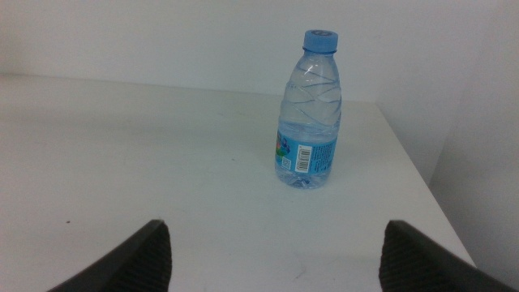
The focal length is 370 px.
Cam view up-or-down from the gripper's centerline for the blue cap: Up.
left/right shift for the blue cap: Right 5.1 centimetres.
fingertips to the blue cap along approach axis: 26.1 centimetres.
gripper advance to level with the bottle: 25.9 centimetres.
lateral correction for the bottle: Right.
